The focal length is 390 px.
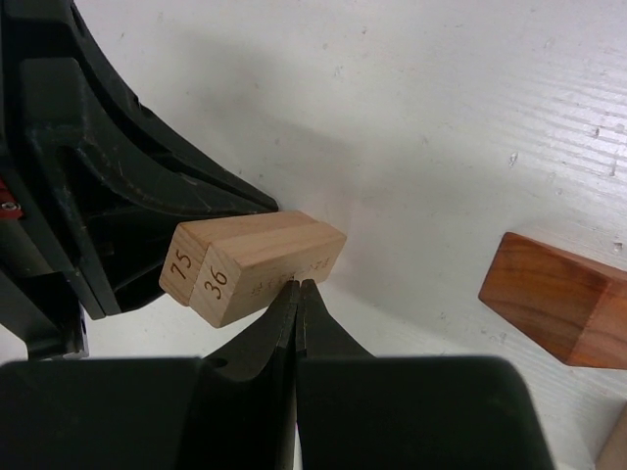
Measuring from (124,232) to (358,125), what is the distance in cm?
10.2

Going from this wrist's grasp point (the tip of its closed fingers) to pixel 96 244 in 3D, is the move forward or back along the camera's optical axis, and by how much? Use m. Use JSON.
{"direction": "back", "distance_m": 0.037}

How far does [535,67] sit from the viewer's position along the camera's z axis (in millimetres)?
135

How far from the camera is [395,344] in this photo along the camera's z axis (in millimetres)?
172

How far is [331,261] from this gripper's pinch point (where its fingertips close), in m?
0.03

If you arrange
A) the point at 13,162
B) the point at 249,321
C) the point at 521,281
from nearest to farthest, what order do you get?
the point at 13,162 → the point at 521,281 → the point at 249,321

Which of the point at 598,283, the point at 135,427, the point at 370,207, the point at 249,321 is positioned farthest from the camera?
the point at 249,321

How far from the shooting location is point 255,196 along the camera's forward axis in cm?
17.1

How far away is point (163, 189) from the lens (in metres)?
0.11

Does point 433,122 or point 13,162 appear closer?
point 13,162

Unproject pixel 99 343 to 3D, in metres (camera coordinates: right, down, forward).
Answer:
(-0.157, 0.077, 0.280)

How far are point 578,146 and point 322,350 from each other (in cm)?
11.6

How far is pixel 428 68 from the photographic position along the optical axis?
151mm

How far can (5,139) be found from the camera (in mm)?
69

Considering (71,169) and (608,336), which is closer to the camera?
(71,169)

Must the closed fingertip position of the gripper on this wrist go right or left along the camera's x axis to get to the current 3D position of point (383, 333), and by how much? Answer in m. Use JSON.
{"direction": "right", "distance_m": 0.036}

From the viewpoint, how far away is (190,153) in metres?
0.14

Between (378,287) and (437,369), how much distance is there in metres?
0.14

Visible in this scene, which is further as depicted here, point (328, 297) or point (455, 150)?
point (328, 297)

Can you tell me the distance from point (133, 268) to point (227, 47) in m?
0.12

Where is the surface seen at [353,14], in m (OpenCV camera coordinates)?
(0.016, -0.095, 0.163)

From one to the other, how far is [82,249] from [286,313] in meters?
0.06

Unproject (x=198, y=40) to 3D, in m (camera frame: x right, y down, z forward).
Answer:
(-0.062, -0.104, 0.203)

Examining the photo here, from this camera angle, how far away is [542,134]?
0.14m

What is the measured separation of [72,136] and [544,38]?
0.485 feet

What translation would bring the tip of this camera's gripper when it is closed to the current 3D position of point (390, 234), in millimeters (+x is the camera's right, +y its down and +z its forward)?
(37, -21, 18)

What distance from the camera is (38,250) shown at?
0.304 ft
